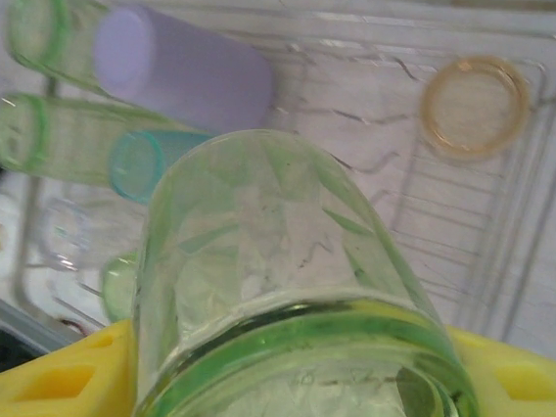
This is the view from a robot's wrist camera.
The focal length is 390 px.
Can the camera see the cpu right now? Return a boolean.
False
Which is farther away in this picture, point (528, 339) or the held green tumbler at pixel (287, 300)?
Point (528, 339).
